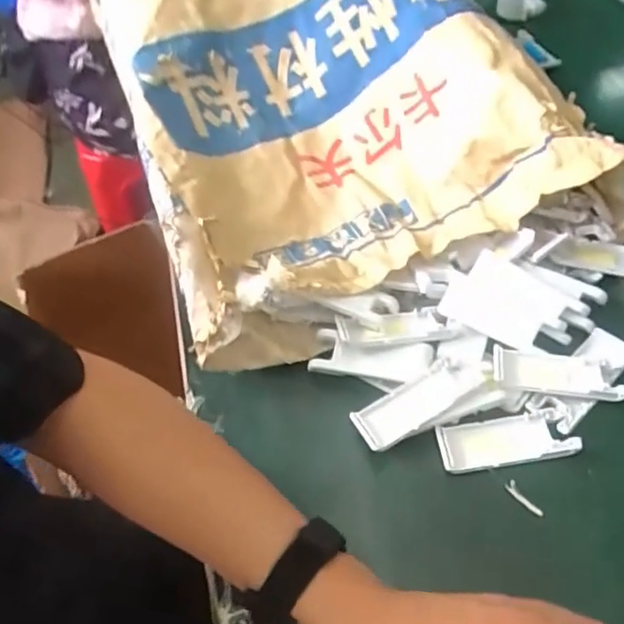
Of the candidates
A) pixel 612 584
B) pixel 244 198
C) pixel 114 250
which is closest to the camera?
pixel 612 584

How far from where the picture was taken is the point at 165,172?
579 mm

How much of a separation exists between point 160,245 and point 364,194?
0.541m

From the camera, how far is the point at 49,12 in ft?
4.044

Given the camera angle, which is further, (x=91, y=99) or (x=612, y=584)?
(x=91, y=99)

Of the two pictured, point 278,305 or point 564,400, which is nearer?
point 564,400

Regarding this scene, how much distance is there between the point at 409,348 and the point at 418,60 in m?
0.293

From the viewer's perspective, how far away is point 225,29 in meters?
0.722

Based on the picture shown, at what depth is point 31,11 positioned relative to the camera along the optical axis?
4.118 ft

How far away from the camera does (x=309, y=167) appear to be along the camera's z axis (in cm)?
64.9

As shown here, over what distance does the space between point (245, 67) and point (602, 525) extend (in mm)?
600

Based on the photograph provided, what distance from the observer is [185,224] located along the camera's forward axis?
1.780ft

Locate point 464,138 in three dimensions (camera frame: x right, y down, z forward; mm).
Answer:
(146, -165, 563)

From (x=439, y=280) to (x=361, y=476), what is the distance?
0.189m

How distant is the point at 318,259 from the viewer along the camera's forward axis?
556 mm

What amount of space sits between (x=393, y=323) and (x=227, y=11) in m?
0.449

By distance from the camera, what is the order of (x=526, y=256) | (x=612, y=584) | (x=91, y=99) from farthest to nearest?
1. (x=91, y=99)
2. (x=526, y=256)
3. (x=612, y=584)

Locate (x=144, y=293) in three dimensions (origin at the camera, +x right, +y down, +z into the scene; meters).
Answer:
(-0.305, -0.032, 1.111)

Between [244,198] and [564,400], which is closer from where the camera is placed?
[564,400]

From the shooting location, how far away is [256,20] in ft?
2.361

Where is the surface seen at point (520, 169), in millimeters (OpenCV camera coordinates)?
(191, -130, 536)

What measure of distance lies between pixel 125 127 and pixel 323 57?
727 millimetres

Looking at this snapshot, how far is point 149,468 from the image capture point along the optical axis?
345mm
